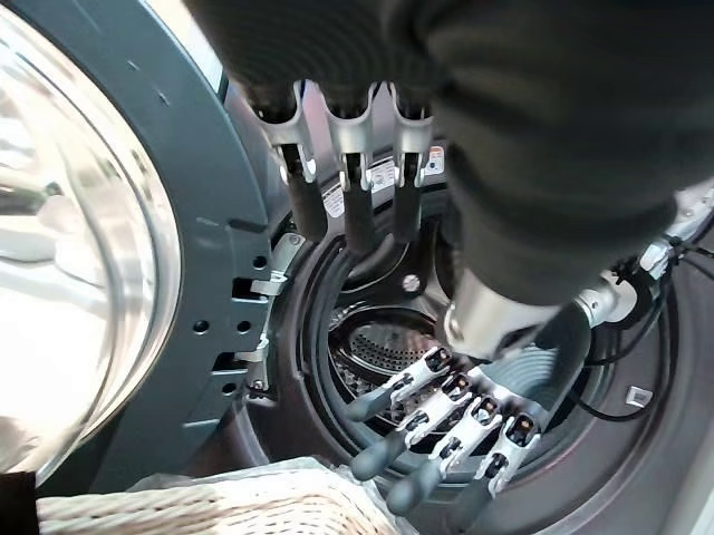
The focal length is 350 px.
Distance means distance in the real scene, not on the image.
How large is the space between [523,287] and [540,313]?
15 millimetres

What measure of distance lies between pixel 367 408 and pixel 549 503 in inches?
12.11

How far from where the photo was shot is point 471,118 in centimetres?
5.9

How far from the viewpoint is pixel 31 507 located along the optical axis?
19.9cm

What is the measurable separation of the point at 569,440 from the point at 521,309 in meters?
0.411

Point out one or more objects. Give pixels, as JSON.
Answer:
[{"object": "drum", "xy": [386, 350]}]

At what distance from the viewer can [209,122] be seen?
23.0cm

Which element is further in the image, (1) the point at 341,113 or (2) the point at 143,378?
(2) the point at 143,378

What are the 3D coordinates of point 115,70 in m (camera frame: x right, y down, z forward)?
(-0.147, -0.128, 0.205)

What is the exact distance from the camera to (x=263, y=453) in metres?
0.408

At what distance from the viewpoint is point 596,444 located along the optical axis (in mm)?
410

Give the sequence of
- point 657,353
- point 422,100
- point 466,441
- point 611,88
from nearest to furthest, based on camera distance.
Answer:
point 611,88, point 422,100, point 466,441, point 657,353

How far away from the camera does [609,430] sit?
1.344 feet

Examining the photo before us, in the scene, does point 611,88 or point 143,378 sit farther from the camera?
point 143,378

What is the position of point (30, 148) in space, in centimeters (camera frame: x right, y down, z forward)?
(-20.9, -8.7, 21.7)

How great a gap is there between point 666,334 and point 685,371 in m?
0.047

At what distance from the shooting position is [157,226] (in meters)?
0.242

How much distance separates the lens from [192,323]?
27.2 centimetres
